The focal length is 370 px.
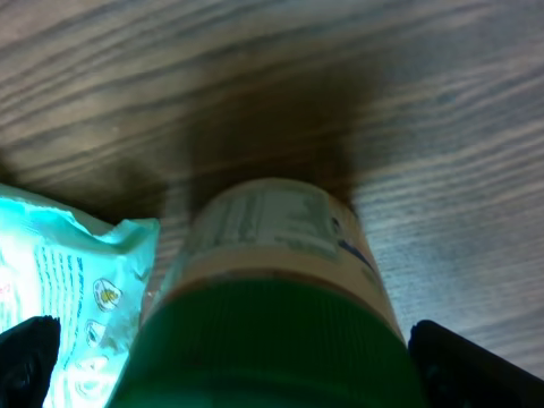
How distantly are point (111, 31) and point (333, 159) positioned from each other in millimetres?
84

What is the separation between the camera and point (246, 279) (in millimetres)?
76

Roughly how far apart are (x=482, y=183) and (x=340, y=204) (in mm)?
47

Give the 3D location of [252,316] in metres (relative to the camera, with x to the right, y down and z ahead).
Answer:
(-0.004, 0.021, 0.067)

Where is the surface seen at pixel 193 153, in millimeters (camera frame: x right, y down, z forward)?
(-28, -18, 128)

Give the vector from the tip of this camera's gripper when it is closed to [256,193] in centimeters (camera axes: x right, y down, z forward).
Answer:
(0.5, -3.8, 2.2)

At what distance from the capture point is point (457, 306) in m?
0.150

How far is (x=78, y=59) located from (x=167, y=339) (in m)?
0.099

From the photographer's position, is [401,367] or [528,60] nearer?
[401,367]

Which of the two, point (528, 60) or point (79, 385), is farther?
point (79, 385)

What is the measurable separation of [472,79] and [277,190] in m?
0.067

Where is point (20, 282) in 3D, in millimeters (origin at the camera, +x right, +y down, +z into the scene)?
(-92, 29, 126)

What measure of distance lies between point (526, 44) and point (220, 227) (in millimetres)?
101

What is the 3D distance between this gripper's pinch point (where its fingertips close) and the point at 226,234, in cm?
2.7

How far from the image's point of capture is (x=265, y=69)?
0.116 meters

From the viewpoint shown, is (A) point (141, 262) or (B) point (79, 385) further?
(B) point (79, 385)

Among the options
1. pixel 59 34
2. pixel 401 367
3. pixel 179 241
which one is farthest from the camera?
pixel 179 241

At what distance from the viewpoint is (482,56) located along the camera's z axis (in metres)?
0.113

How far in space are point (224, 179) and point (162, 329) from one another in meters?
0.069

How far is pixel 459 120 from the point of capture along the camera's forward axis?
0.121m

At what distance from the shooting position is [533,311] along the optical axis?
0.149m

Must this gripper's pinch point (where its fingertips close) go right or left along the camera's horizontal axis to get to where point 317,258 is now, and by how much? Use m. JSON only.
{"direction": "right", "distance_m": 0.020}

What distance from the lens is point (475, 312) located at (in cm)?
15.0

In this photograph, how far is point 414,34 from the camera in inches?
4.37

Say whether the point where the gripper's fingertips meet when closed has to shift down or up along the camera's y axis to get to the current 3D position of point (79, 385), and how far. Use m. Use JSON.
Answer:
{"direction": "down", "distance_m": 0.042}

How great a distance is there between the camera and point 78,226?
0.117 m

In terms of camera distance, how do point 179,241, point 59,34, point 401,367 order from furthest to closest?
point 179,241 → point 59,34 → point 401,367
